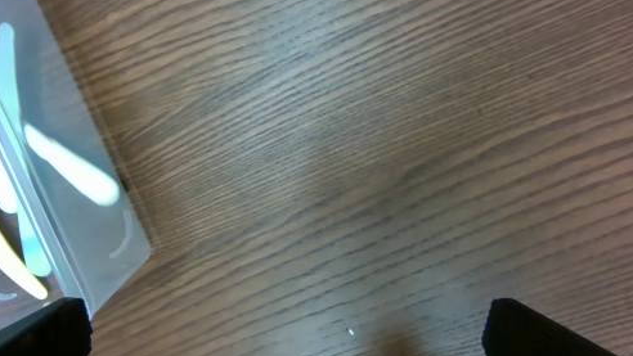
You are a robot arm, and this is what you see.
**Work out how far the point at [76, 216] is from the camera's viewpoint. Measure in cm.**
Estimated at 28.8 cm.

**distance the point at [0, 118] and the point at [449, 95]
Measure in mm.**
297 mm

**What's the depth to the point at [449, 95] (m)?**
About 0.256 m from the camera.

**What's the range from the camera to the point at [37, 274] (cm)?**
Close to 28.9 cm.

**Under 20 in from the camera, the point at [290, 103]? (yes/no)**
Yes

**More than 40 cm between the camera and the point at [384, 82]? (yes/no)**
No

